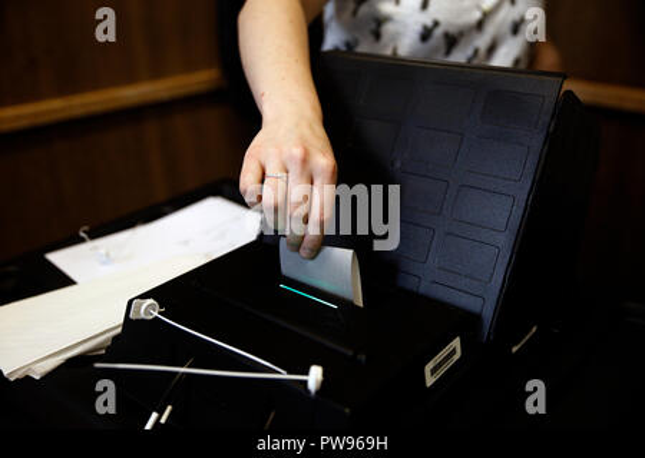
(1) Measured from the camera, is the voting machine farther than the white paper sheet located at <164, 241>? (Y/N)
Solution: N.
(2) How far is the white paper sheet located at <164, 241> to the voting machine located at <414, 292> in mm?
Solution: 372 mm.
(3) Does pixel <68, 351> lie beyond 430 mm of the camera? (Y/N)
Solution: Y.
